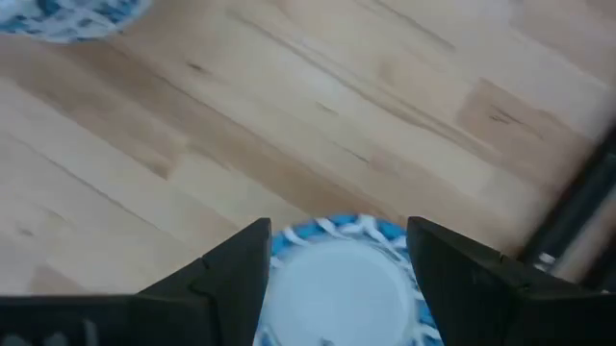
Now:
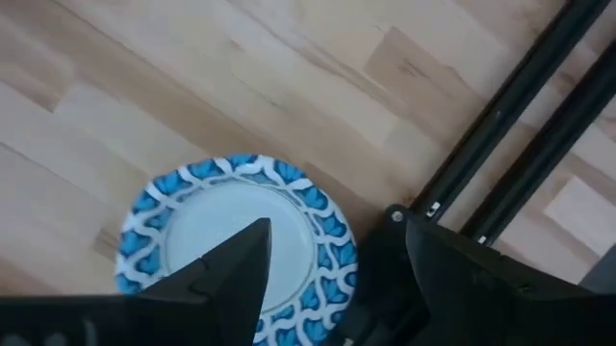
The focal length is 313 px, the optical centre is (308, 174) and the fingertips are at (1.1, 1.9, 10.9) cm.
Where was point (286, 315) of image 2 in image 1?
out of view
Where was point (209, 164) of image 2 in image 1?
[313, 226]
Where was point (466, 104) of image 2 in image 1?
[566, 146]
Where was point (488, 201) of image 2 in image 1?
[610, 251]
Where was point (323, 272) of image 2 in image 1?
[427, 330]
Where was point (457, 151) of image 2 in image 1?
[568, 197]
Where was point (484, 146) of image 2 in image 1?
[600, 192]
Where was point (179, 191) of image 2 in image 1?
[282, 251]
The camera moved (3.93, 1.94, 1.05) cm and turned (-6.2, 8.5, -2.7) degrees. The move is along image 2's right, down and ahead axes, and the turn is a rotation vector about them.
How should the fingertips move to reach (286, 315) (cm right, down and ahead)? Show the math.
Match in image 1: out of view, so can't triangulate
Depth by eye ≈ 28.1 cm
Right of the camera = (x - centre x) * depth / focal length = (286 - 308) * 28.1 / 313 = -2.0 cm
Down from the camera = (y - centre y) * depth / focal length = (315 - 174) * 28.1 / 313 = 12.7 cm
Offset = (right, down, depth) - fingertips = (-2.0, 12.7, 28.1) - (1.1, 1.9, 10.9) = (-3.1, 10.8, 17.2) cm
Would the fingertips close on that exact spot? no
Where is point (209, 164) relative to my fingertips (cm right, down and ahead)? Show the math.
Match in image 1: (313, 226)
Lens distortion: small
Corrected for the turn = (313, 226) rotated by (6.2, -8.5, 2.7) degrees = (265, 191)
Shift in x = 265 - 209 = 56 px
Pixels from centre = 265 - 308 = -43 px
Depth = (focal length * move right - pixels from centre * move ahead) / shift = (313 * 3.93 - (-43) * 1.05) / 56 = (1230.09 - (-45.15)) / 56 = 1275.24 / 56 = 22.8 cm
Right of the camera = (x - centre x) * depth / focal length = (209 - 308) * 22.8 / 313 = -7.2 cm
Down from the camera = (y - centre y) * depth / focal length = (164 - 174) * 22.8 / 313 = -0.7 cm
Offset = (right, down, depth) - fingertips = (-7.2, -0.7, 22.8) - (1.1, 1.9, 10.9) = (-8.3, -2.6, 11.9) cm
Would the fingertips close on that exact spot? no
